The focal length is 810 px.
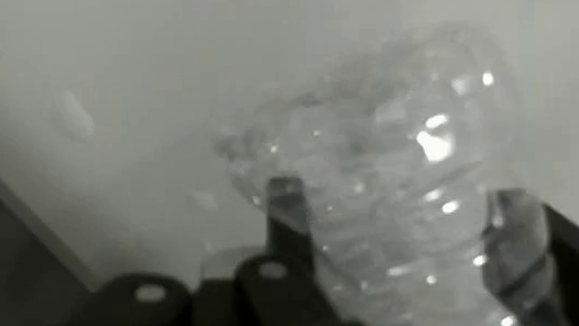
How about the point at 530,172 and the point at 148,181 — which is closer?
the point at 530,172

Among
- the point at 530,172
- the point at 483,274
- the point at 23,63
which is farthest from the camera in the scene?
the point at 23,63

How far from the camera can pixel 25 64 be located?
21.8cm

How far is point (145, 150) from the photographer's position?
21.5cm

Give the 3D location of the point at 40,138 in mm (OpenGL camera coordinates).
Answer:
(-71, 7, -227)

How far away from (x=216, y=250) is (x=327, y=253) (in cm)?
7.3

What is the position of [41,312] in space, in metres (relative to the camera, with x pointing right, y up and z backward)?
(-0.059, -0.036, -0.192)

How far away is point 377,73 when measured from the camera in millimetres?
177

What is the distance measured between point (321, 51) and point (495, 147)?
0.044 meters

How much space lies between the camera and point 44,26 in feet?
0.693

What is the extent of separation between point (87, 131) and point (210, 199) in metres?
0.040

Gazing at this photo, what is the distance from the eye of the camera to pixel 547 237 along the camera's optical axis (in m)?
0.144

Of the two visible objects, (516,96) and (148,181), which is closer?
(516,96)

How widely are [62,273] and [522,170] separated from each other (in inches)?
4.44

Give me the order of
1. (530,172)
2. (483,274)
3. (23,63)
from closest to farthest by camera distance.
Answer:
(483,274) → (530,172) → (23,63)

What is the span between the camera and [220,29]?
193 millimetres

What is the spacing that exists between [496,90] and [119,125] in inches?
3.90

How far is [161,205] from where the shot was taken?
22.1 cm

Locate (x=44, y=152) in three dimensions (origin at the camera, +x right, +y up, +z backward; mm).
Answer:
(-70, 3, -228)

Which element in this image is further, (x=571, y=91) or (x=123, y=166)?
(x=123, y=166)

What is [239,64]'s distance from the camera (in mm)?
195

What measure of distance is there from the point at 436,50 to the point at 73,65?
9.7cm

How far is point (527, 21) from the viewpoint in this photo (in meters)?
0.167
